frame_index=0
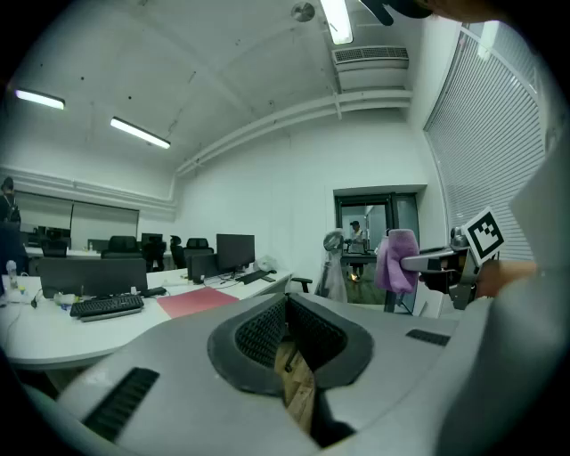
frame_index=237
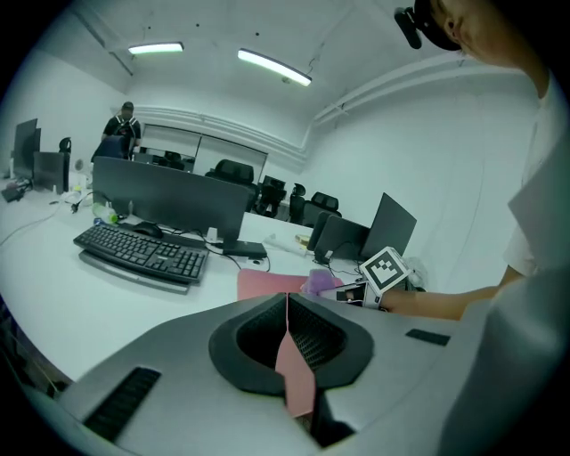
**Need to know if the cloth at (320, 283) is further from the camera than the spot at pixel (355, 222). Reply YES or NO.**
NO.

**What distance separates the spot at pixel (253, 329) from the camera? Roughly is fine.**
The spot at pixel (253, 329) sits about 7 cm away.

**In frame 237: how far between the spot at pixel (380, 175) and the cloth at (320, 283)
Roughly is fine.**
Roughly 177 cm.

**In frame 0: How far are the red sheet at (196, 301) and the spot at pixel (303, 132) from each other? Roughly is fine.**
Roughly 246 cm in a straight line.

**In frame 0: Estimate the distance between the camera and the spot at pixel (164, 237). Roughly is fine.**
It's roughly 293 cm from the lens.

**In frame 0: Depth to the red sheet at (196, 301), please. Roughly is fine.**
Close to 73 cm.

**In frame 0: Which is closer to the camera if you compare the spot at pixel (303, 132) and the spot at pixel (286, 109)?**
The spot at pixel (286, 109), I think.

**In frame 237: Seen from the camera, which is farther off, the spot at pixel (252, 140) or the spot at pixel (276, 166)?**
My answer is the spot at pixel (276, 166).

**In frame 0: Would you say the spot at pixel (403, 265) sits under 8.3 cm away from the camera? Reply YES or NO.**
NO.

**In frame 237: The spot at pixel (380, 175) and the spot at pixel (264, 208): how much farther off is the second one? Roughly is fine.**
by 136 cm

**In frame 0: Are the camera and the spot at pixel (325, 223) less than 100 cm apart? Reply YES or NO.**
NO.

